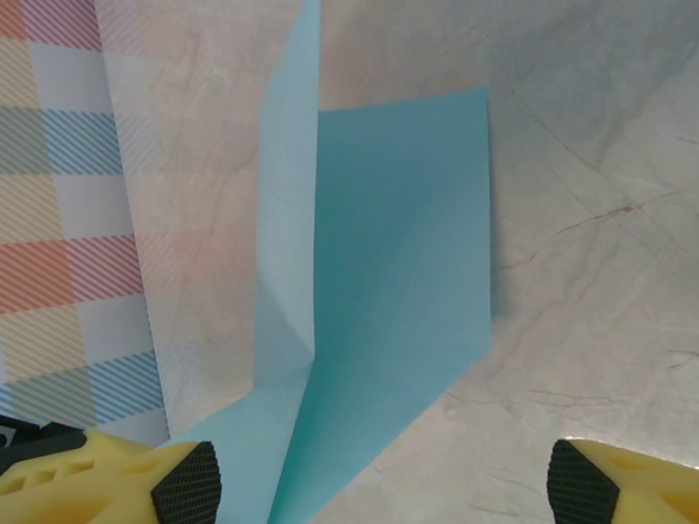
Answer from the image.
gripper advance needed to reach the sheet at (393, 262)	14.1 cm
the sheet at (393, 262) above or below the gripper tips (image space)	above
